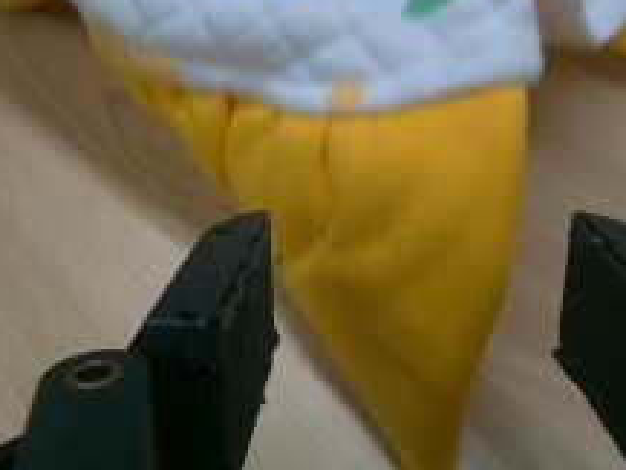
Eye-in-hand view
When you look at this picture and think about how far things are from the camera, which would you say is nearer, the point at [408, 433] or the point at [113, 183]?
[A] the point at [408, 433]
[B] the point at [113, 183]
A

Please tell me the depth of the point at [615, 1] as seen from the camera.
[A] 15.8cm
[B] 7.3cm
A

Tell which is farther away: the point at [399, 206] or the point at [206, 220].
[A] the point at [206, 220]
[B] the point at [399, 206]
A

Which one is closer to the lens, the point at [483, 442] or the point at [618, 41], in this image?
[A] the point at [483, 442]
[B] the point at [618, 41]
A

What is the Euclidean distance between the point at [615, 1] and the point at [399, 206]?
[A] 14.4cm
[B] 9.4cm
B

